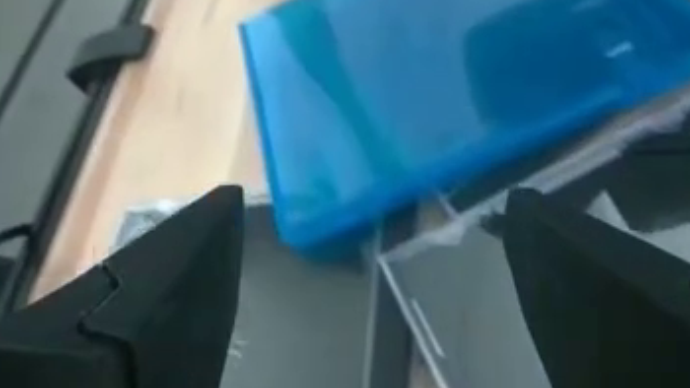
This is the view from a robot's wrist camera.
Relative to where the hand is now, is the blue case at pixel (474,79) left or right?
Pretty sure it's right.
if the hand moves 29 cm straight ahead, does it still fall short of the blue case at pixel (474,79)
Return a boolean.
false
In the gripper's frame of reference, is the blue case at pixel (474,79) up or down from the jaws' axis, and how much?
Shift 2.3 cm down.
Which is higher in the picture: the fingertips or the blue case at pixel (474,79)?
In the picture, the blue case at pixel (474,79) appears higher than the fingertips.
